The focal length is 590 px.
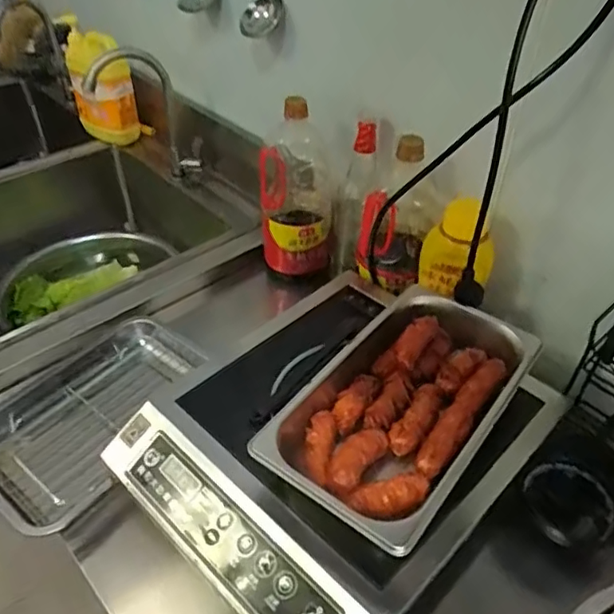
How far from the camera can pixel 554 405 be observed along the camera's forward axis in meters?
0.683

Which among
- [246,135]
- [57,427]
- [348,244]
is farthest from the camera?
[246,135]

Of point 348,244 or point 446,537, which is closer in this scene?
point 446,537

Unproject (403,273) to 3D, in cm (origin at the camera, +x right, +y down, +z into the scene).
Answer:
(13.8, -4.7, 83.9)

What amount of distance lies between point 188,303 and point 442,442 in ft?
1.768

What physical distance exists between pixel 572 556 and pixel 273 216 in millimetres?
646

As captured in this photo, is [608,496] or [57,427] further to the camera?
[57,427]

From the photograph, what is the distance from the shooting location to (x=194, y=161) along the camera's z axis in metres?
1.267

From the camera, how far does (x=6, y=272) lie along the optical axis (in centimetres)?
135.5

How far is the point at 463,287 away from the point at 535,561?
34.1 cm

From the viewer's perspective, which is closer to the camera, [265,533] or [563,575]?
[265,533]

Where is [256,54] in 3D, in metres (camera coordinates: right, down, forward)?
(-0.081, -0.406, 0.946)

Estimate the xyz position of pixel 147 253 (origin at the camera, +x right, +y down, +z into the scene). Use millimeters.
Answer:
(-372, -125, 1370)

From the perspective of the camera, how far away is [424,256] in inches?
30.86

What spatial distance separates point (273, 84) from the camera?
3.311ft

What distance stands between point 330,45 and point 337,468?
0.754m

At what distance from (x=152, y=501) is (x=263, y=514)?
12.7 centimetres

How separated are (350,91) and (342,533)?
0.809m

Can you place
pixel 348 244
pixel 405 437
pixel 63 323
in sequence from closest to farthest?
1. pixel 405 437
2. pixel 63 323
3. pixel 348 244

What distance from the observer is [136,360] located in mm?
853

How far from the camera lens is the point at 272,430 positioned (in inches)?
22.63

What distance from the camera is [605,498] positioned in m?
0.680

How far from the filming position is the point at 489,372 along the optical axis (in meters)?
0.679
